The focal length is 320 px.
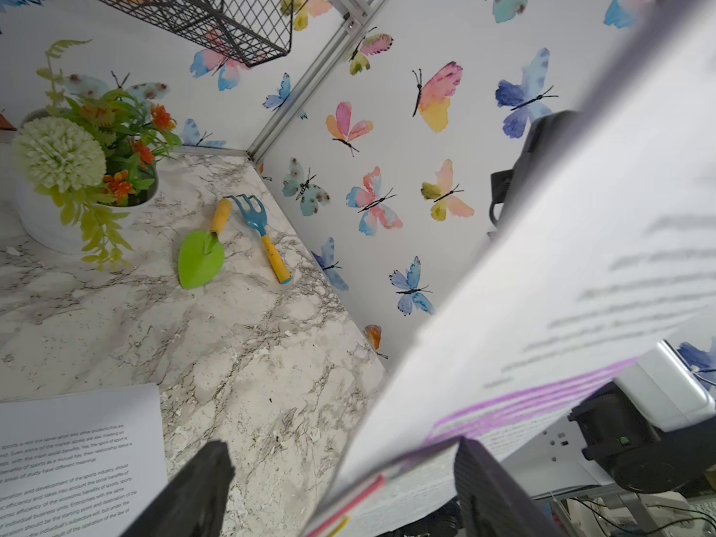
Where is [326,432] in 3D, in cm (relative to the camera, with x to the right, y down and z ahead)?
(-5.5, 26.7, 55.4)

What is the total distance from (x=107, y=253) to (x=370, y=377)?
56.4 centimetres

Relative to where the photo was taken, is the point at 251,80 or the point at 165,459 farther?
the point at 251,80

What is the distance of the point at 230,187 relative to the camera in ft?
2.256

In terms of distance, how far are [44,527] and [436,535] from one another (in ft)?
1.605

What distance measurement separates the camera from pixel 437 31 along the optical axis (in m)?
0.679

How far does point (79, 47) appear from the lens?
0.395 m

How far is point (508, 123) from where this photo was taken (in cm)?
67.1

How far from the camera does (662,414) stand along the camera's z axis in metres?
0.321

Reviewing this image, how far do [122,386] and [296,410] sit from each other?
0.851ft

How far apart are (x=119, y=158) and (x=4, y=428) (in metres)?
0.259

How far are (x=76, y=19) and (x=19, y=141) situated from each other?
0.724 ft

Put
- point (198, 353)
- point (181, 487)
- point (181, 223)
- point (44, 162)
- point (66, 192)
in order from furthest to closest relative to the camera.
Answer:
point (181, 223)
point (198, 353)
point (66, 192)
point (44, 162)
point (181, 487)

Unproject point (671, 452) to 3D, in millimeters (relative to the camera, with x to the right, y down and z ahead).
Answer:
(302, 167, 332)

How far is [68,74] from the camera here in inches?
16.11

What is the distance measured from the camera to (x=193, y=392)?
0.411 meters

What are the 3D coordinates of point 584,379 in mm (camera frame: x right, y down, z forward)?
(70, 32, 105)

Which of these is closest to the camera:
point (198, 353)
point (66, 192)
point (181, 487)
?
point (181, 487)

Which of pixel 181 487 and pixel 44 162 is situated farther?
pixel 44 162

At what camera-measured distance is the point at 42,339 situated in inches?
12.46

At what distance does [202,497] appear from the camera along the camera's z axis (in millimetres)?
75

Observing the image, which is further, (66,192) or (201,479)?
(66,192)

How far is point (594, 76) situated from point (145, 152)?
0.741 meters
